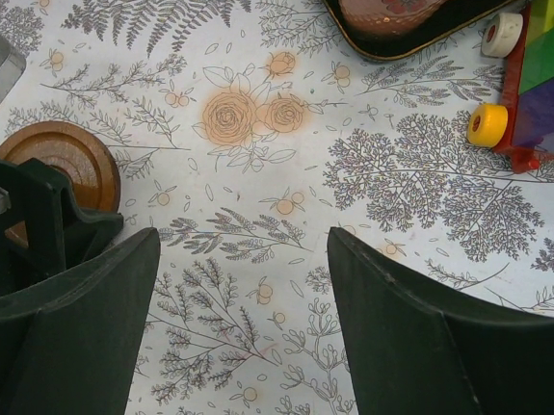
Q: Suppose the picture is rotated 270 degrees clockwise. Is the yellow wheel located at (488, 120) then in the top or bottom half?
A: top
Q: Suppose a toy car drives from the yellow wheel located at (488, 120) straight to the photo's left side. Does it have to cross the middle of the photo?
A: yes
